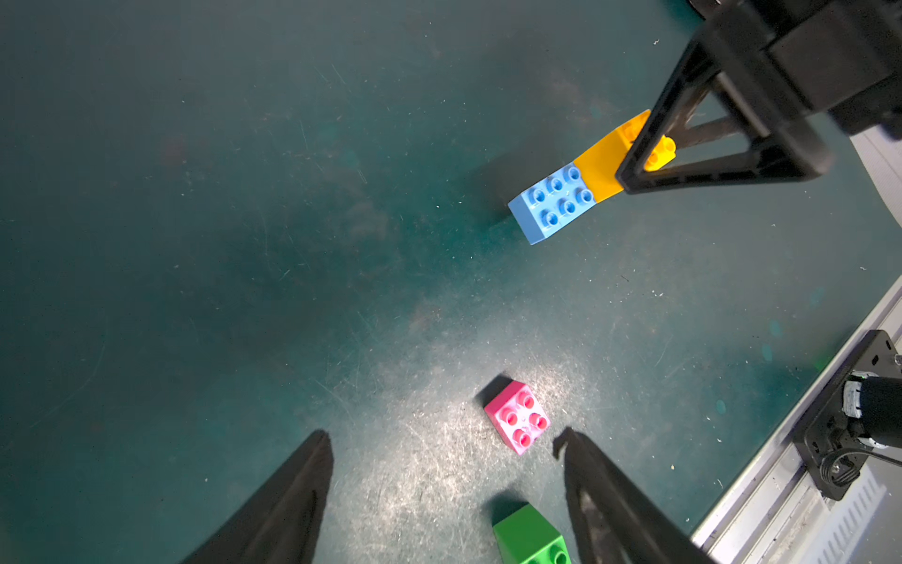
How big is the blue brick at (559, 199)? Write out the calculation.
Real size ≈ 4.9 cm
Edge pixels: (519, 224), (585, 184)
Size in pixels = sqrt((585 - 519)^2 + (224 - 184)^2) = 77 px
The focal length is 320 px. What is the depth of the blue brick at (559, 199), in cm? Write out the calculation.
Depth = focal length * real size / size in pixels = 320 * 4.9 / 77 = 20.4 cm
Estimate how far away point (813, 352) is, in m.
0.337
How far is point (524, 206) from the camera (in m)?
0.199
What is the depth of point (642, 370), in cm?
26.8
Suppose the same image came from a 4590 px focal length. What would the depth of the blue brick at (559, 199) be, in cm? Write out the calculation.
Depth = focal length * real size / size in pixels = 4590 * 4.9 / 77 = 292.1 cm
